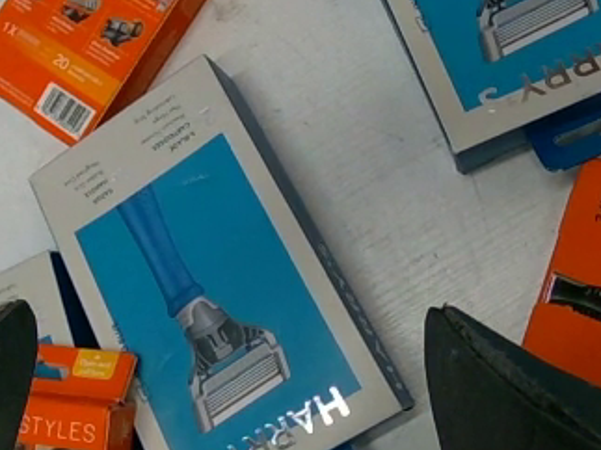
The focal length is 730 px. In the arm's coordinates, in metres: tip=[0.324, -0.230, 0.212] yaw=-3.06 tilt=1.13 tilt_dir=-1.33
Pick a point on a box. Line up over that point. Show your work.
Box: pixel (544, 0)
Where the gripper would land: (375, 358)
Offset right in the picture ≈ 0.075 m
Offset up in the picture ≈ 0.145 m
Picture right, in the arm's axes = (cos(yaw), sin(yaw)) = (cos(-3.06), sin(-3.06)) = (-0.997, -0.082)
Picture up, in the arm's axes = (-sin(yaw), cos(yaw)) = (0.082, -0.997)
Move = offset right × picture right + offset up × picture up = 0.075 × (-0.997, -0.082) + 0.145 × (0.082, -0.997) = (-0.063, -0.151) m
Goal = tip + move = (0.324, -0.230) + (-0.063, -0.151) = (0.261, -0.381) m
Length of the move = √((-0.063)² + (-0.151)²) = 0.164 m
Lined up before moving (within 0.02 m)? 0.164 ≥ 0.02, so no
